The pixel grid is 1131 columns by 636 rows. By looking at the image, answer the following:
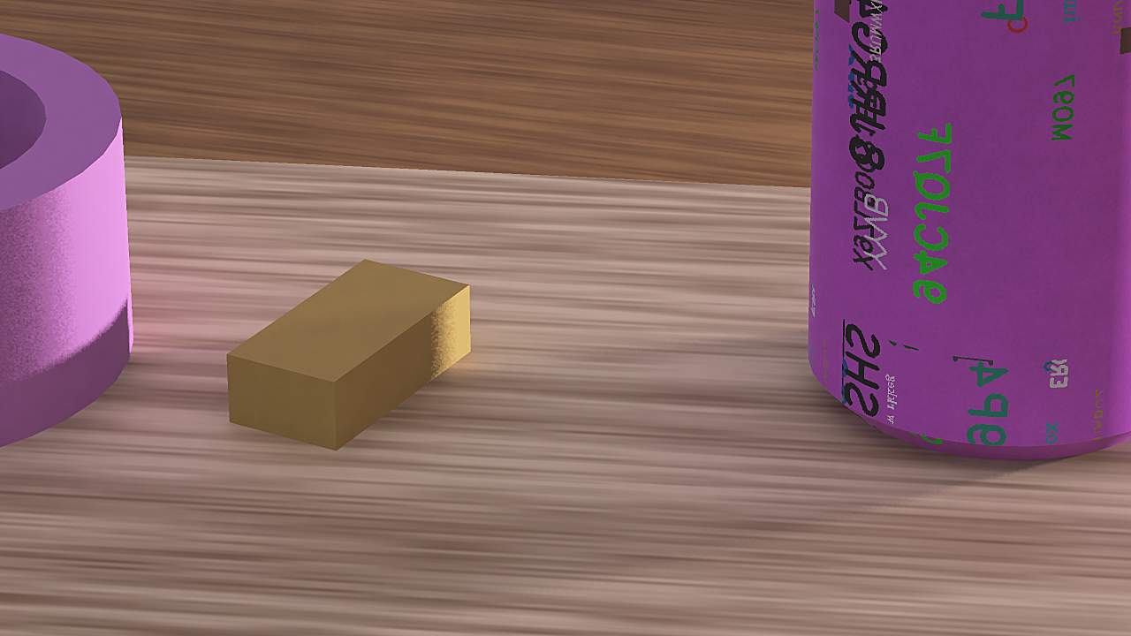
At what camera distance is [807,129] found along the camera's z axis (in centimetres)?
179.7

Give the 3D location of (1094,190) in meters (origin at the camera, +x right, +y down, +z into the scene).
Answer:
(0.096, -0.023, 0.834)

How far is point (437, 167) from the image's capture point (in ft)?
5.796

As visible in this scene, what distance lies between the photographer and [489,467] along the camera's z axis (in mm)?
862

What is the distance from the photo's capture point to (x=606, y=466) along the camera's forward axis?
0.862 m

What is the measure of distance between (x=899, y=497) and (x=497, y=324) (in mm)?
106

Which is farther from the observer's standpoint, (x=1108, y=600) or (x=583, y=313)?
(x=583, y=313)

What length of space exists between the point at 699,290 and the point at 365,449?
0.094 metres

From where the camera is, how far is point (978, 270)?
2.758 feet

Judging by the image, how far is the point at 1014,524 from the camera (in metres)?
0.840

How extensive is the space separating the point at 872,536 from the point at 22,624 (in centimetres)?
15.4

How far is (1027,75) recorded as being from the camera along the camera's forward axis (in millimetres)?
823

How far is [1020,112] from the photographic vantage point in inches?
32.51

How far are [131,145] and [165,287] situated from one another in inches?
33.89

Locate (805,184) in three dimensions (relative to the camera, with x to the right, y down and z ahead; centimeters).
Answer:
(9.1, -5.1, 175.0)

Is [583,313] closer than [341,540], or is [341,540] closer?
[341,540]

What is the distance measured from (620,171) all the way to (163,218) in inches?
31.71

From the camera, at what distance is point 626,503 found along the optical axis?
84.9cm

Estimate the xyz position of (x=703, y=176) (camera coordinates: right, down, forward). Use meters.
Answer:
(0.053, -0.054, 1.757)

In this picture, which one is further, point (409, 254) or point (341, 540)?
point (409, 254)

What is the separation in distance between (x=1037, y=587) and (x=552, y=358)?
0.127 meters
